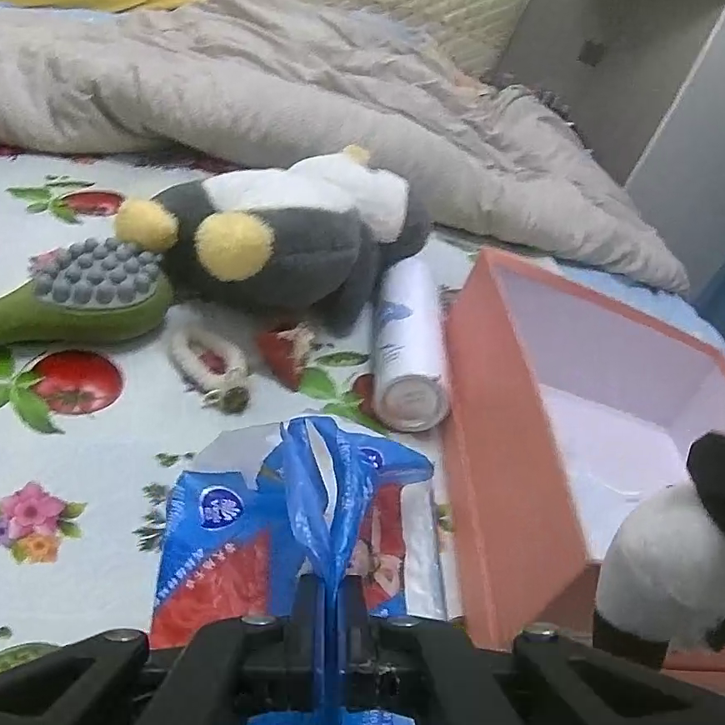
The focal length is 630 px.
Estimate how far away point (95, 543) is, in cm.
33.4
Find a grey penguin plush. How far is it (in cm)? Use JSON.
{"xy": [283, 243], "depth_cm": 42.9}
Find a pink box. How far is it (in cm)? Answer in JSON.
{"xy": [508, 456], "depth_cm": 38.3}
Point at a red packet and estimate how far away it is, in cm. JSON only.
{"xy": [287, 343], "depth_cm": 47.7}
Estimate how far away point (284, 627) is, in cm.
10.8
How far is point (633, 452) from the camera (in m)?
0.584
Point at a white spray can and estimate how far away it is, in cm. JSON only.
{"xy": [408, 356], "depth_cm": 47.4}
